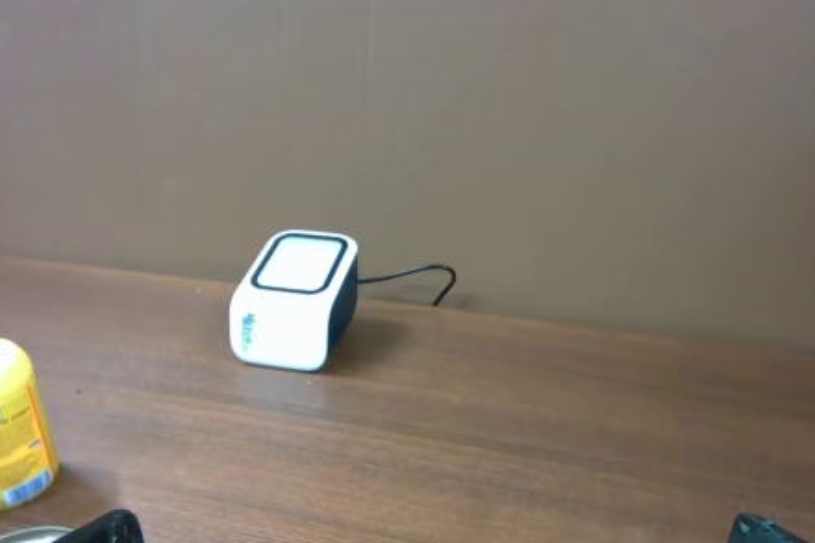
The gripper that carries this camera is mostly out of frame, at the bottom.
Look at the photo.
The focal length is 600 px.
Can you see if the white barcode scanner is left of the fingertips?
yes
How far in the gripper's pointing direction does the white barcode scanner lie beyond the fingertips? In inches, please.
15.5 inches
